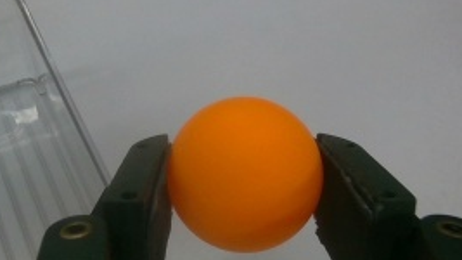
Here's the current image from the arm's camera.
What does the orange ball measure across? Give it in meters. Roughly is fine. 0.03 m
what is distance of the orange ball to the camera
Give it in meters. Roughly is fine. 0.07 m
